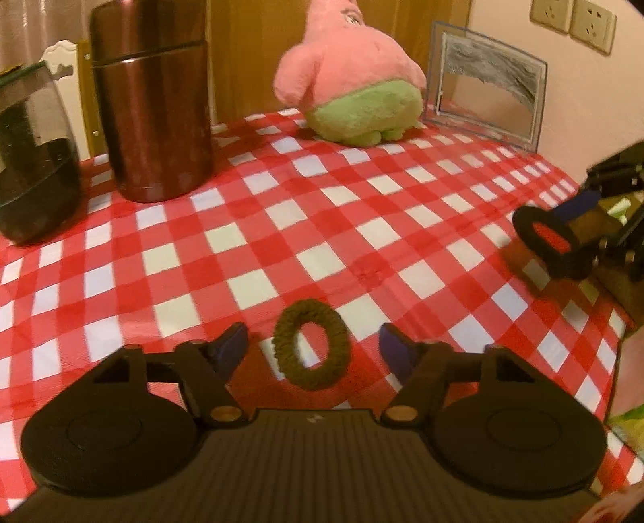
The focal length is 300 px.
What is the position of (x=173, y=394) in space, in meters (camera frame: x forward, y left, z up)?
(0.131, 0.073, -0.072)

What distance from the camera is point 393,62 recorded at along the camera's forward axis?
0.272 meters

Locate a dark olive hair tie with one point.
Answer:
(311, 344)

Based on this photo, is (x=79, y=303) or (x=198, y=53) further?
(x=198, y=53)

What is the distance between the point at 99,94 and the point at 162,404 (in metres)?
0.260

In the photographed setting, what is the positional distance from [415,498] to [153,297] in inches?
7.71

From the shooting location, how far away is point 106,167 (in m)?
0.296

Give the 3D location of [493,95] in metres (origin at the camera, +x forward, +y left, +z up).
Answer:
(0.367, -0.285, 0.255)

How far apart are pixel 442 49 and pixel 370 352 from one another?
439 mm

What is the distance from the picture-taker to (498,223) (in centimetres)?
26.2

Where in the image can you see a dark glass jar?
(34,161)

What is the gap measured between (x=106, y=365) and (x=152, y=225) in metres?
0.189

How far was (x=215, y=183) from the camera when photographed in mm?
277

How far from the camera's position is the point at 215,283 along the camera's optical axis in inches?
7.82

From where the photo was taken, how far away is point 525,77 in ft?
1.103

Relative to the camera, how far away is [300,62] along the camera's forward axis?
0.265m

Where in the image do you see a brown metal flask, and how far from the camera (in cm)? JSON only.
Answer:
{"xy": [151, 100], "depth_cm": 19.6}

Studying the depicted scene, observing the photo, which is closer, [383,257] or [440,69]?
[383,257]

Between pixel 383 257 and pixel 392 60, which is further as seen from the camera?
pixel 392 60

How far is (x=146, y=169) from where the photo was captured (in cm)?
23.3
